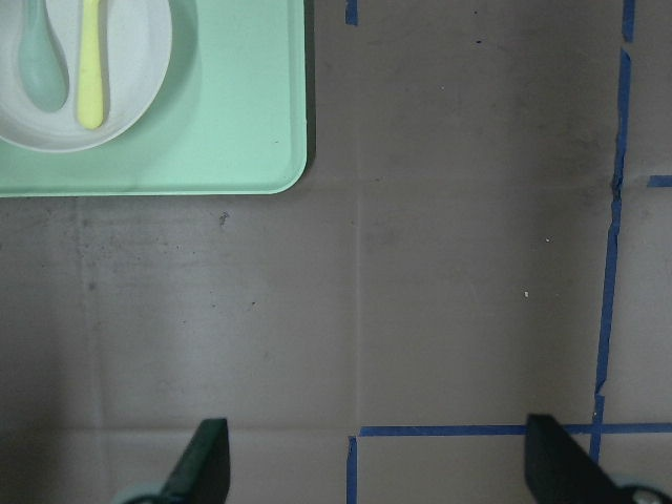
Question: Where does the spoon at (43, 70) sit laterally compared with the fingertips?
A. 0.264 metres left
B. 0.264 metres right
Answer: A.

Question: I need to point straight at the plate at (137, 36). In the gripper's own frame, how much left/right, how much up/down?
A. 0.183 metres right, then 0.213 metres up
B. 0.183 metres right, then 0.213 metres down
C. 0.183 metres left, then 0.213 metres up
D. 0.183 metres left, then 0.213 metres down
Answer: C.

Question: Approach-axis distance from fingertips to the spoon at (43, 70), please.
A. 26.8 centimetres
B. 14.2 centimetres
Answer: A.

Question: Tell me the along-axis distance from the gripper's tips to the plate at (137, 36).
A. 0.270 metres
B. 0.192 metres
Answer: A.

